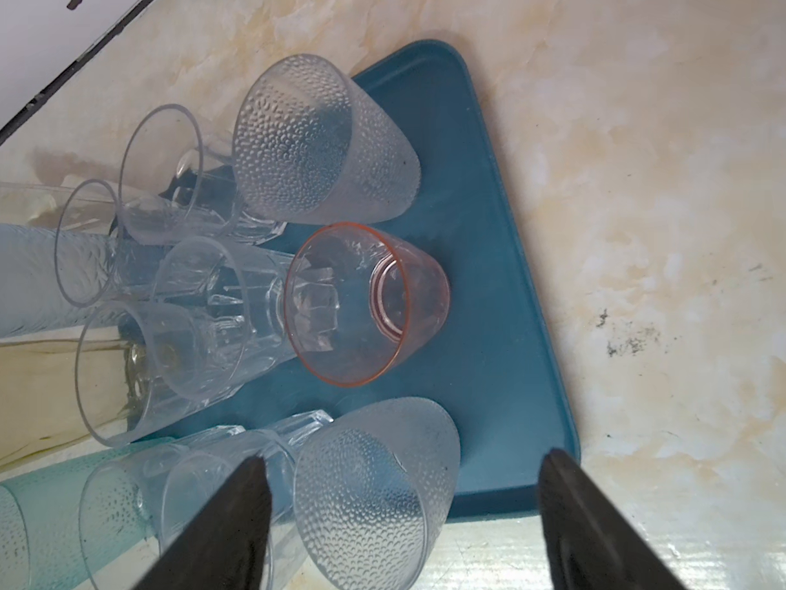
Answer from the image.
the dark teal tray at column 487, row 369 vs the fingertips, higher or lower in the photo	higher
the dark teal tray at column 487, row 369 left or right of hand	right
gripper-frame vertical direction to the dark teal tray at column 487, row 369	down
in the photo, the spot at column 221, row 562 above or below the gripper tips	below
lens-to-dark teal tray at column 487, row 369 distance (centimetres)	26.0
